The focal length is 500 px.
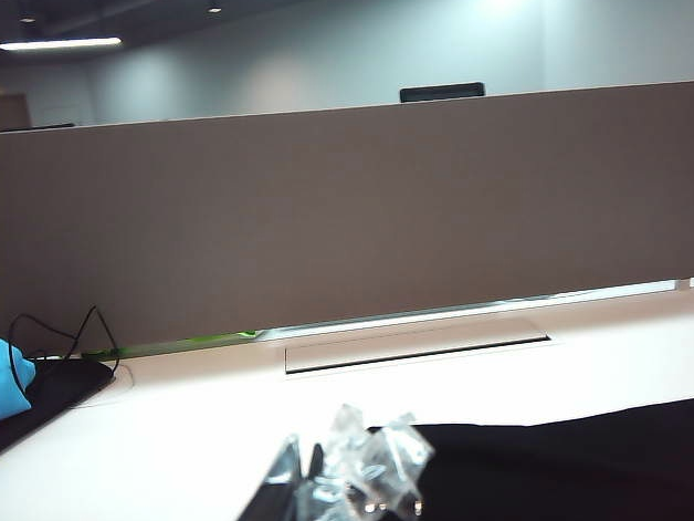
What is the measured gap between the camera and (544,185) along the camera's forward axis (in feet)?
2.55

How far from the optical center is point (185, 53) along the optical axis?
4.56 meters

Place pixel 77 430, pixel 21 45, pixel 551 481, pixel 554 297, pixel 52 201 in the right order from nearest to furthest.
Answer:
1. pixel 551 481
2. pixel 77 430
3. pixel 52 201
4. pixel 554 297
5. pixel 21 45

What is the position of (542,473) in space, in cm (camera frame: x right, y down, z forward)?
(16.1, 17.7, 41.5)

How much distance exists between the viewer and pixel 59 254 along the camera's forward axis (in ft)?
2.37

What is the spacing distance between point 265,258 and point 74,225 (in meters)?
0.27

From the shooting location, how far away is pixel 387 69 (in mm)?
4582

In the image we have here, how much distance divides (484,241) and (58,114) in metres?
4.97

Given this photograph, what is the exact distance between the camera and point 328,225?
756mm

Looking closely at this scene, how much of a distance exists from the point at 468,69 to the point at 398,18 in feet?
2.55

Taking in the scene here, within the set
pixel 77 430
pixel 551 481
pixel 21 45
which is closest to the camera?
pixel 551 481

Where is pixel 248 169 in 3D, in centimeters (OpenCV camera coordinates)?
(-14.2, -13.0, 72.2)

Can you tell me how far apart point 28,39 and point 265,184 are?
4.98 metres

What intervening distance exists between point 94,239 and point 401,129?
0.47 metres

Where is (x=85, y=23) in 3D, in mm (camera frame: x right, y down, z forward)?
(-2319, -2101, 4500)

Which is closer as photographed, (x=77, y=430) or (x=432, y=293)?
(x=77, y=430)

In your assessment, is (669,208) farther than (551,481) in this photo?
Yes

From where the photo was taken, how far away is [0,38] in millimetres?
4450

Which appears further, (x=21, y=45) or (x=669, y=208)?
(x=21, y=45)

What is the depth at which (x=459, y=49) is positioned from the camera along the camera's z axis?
4561 mm

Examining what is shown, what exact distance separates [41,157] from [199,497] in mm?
511

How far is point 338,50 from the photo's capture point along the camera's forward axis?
4.54 meters

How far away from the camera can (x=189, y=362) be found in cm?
74.0
